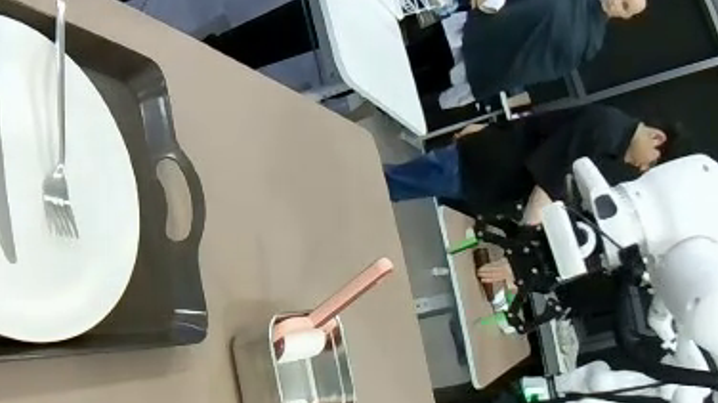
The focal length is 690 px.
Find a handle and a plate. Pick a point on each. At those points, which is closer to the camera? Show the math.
Handle: pixel (384, 266), depth ≈ 72.5 cm
Plate: pixel (62, 289), depth ≈ 50.5 cm
Depths: 50.5 < 72.5
Closer to the camera: plate
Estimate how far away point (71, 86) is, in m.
0.559
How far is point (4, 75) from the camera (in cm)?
49.9
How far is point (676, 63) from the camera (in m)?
3.667
